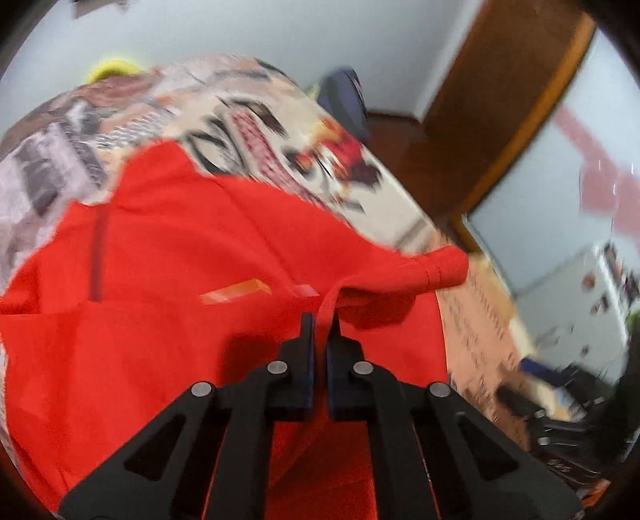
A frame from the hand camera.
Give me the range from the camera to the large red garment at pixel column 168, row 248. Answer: 16 cm.
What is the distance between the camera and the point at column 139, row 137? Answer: 28 cm.
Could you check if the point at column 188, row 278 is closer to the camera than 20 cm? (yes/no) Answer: Yes.
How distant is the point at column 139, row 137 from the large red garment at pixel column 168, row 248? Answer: 28 cm.
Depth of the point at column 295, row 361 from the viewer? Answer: 8 cm.
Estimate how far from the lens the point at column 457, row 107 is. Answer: 135 cm.
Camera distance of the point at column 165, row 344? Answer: 14 cm.
